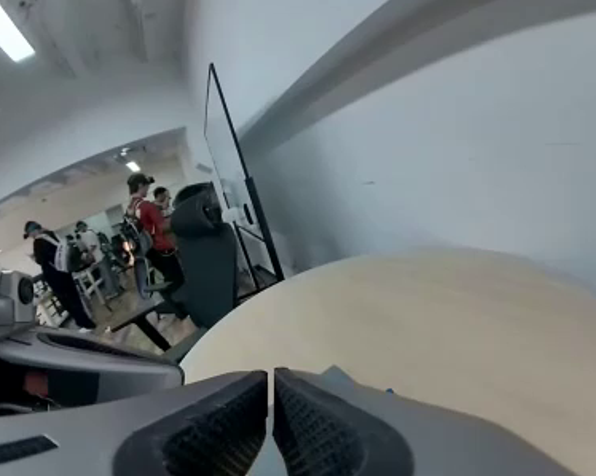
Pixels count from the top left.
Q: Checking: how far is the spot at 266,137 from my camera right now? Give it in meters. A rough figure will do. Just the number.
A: 2.0
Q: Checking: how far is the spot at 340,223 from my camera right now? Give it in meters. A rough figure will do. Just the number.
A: 1.6
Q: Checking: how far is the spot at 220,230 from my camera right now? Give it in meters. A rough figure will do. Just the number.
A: 1.0
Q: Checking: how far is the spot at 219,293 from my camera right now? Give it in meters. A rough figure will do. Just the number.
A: 1.1
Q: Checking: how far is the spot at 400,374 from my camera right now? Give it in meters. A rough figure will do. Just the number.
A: 0.4
